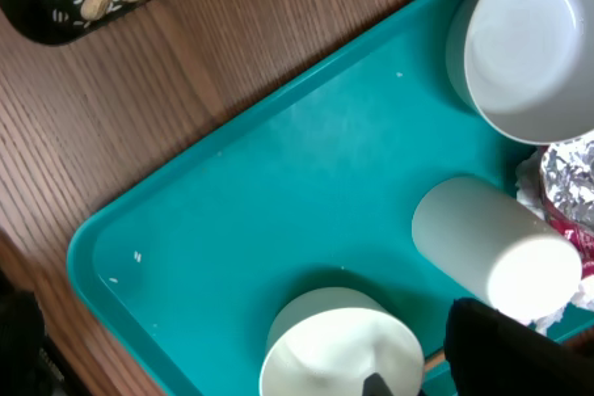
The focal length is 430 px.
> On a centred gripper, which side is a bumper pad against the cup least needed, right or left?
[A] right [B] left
B
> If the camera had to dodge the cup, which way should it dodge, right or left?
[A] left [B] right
A
